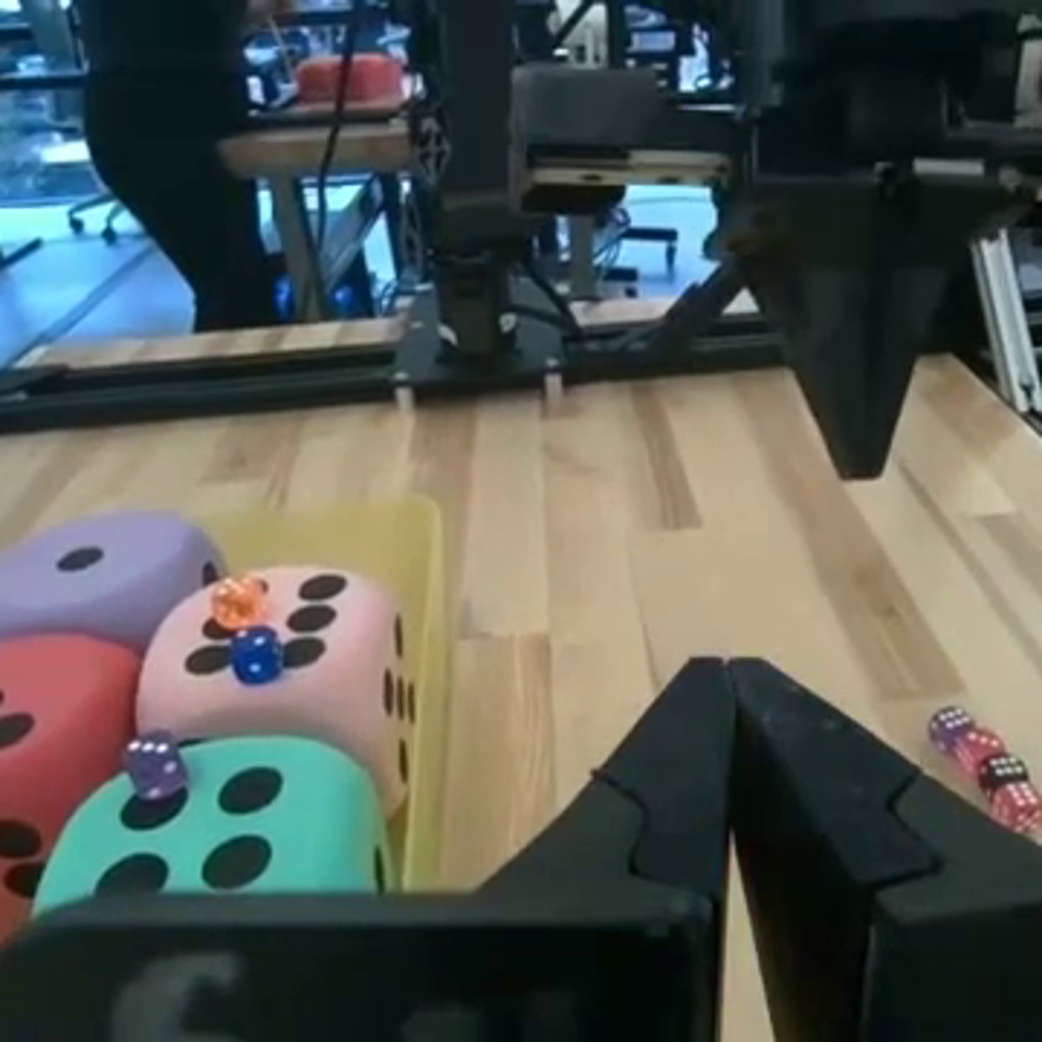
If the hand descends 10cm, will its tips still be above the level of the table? yep
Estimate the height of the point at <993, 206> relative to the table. approximately 22.1cm
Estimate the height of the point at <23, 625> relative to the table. approximately 8.0cm
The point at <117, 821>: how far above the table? approximately 8.7cm
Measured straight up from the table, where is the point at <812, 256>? approximately 21.2cm
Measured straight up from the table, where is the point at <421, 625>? approximately 5.0cm
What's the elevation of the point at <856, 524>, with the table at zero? approximately 0.0cm
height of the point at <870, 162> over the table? approximately 23.1cm
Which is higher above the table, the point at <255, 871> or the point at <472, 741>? the point at <255, 871>
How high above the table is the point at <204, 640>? approximately 8.5cm
